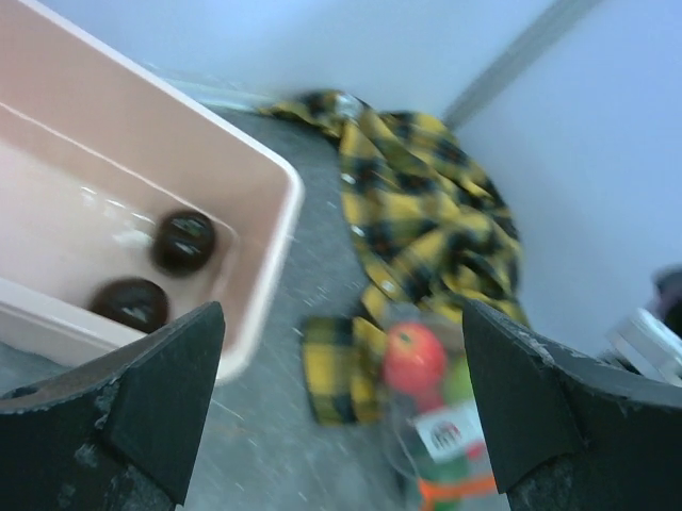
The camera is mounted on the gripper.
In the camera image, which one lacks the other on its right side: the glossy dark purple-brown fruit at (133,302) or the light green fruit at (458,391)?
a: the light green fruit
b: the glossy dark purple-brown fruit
a: the light green fruit
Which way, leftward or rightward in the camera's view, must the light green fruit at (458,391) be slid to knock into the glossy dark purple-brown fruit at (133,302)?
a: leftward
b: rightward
a: leftward
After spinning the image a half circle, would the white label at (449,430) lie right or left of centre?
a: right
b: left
b: left
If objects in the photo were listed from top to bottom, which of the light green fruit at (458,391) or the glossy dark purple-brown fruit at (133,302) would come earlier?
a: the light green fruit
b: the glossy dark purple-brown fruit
b: the glossy dark purple-brown fruit
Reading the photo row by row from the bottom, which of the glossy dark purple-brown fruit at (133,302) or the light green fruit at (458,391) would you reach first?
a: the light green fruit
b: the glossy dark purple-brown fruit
a: the light green fruit
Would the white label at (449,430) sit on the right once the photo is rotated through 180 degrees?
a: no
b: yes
a: no
